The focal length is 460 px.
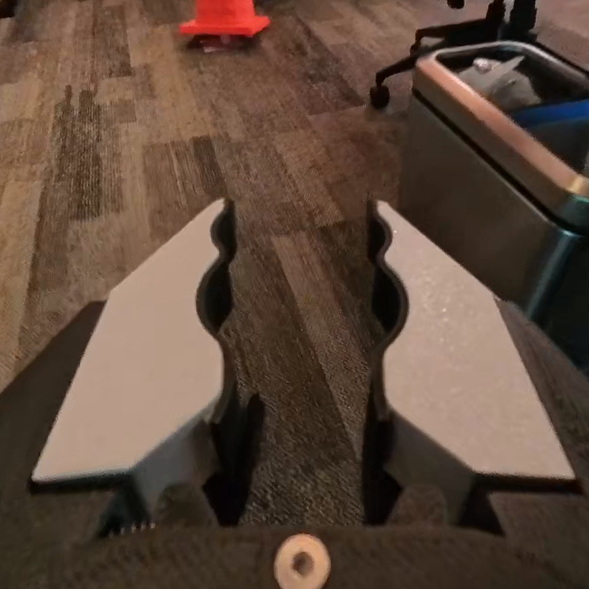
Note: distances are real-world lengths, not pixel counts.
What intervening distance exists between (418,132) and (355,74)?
944mm

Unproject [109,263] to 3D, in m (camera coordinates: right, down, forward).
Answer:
(-0.389, -0.075, 0.983)

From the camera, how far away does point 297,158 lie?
120.7 cm

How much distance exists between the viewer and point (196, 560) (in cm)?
5.4

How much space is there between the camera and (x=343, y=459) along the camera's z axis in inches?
27.40

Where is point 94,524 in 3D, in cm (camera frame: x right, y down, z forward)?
(-2.5, 2.8, 6.1)

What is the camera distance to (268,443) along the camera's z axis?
717mm

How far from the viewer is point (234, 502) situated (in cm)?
66.7

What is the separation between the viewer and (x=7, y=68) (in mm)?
1685

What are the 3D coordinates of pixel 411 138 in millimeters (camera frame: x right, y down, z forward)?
(205, -276, 766)

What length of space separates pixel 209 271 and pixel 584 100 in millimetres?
711

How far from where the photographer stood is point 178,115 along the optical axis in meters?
1.398

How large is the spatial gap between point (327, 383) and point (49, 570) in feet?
2.410

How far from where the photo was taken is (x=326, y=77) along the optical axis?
60.12 inches

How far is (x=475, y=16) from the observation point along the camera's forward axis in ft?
5.993
